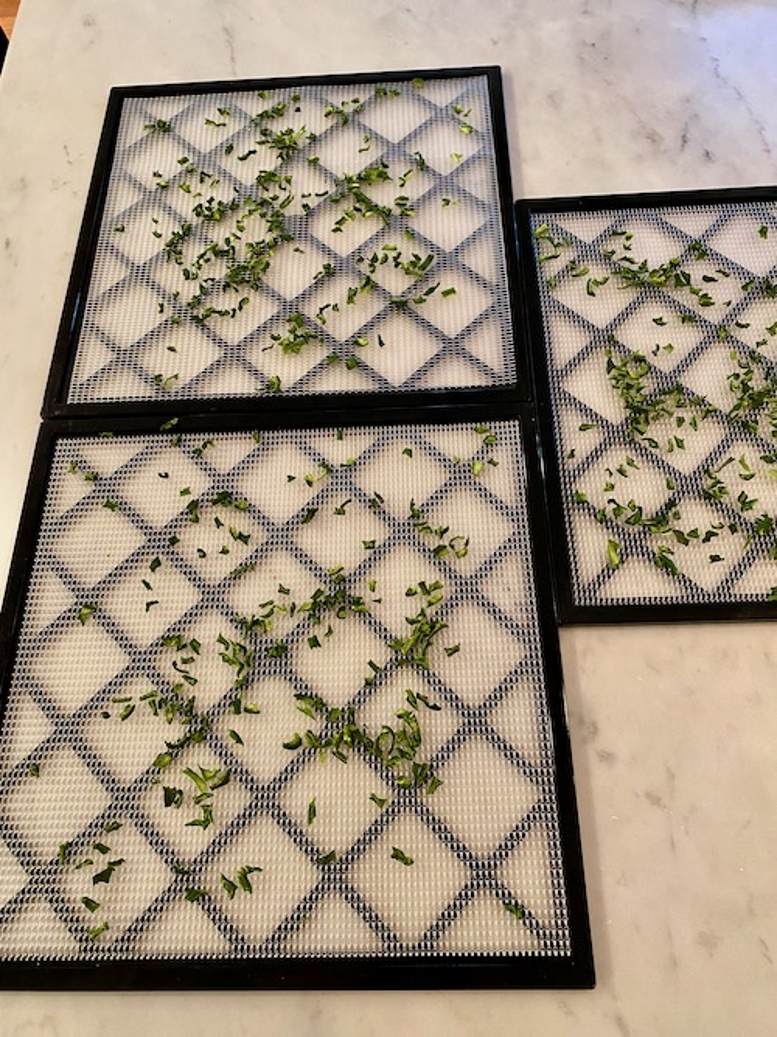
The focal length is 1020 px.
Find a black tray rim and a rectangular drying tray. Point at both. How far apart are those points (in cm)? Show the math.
Black tray rim: pixel (283, 401), depth ≈ 81.7 cm
Rectangular drying tray: pixel (292, 249), depth ≈ 87.3 cm
Difference in the image plane ≈ 13.7 cm
Depth difference = 87.3 - 81.7 = 5.6 cm
Total distance = √(difference in the image plane² + depth difference²) = √(13.7² + 5.6²) = 14.8 cm
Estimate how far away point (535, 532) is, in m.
0.765
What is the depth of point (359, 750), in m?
0.716
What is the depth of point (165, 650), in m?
0.746
